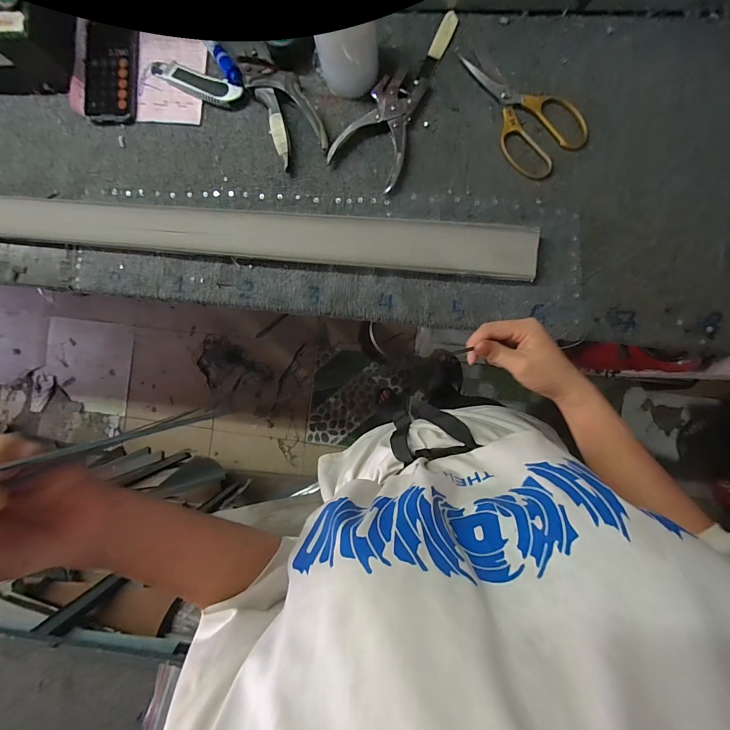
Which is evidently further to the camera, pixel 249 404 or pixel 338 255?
pixel 249 404

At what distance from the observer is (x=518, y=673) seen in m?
0.15

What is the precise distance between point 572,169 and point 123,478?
1.43 meters

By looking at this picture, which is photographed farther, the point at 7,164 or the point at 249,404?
the point at 249,404

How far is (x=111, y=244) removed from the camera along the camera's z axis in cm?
49.1

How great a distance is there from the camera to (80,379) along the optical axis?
4.692ft

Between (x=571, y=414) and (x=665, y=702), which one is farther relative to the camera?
(x=571, y=414)

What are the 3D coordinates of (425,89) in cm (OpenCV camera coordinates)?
(8.0, -36.4, 44.9)

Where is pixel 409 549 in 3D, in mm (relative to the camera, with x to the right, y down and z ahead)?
(27, 111, 205)

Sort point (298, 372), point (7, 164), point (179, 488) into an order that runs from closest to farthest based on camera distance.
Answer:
point (7, 164), point (179, 488), point (298, 372)

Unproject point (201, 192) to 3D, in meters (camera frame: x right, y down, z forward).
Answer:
(-0.233, -0.246, 0.485)

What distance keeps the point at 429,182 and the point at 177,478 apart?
99.3cm

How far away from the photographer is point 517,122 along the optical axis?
1.452 feet

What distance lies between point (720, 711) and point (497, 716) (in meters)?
0.08

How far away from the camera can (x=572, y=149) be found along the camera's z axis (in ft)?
1.44

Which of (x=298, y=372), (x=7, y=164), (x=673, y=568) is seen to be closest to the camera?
(x=673, y=568)

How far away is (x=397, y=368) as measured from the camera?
135.0 centimetres

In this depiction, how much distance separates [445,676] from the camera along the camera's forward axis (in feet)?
0.49

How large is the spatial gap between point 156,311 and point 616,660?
1.63m

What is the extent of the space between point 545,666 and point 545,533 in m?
0.07

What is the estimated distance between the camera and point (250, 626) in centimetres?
25.7

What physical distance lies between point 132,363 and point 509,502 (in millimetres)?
1614

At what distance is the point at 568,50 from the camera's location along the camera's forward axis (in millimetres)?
440
